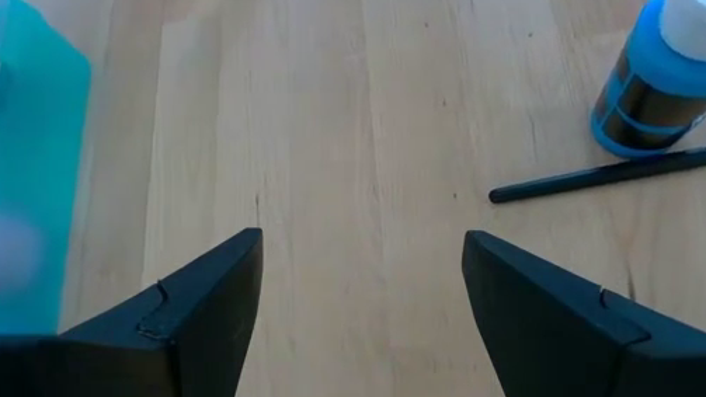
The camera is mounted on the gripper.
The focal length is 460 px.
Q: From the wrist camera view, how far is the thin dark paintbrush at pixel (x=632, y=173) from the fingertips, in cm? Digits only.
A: 14.1
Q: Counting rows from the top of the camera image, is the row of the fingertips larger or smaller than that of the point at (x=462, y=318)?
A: smaller
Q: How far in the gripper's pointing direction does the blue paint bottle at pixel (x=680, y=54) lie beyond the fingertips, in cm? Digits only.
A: 3.1
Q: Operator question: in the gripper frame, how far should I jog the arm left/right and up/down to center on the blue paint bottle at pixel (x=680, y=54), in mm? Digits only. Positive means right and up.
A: (+89, +43)
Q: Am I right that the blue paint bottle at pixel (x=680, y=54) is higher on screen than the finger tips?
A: yes
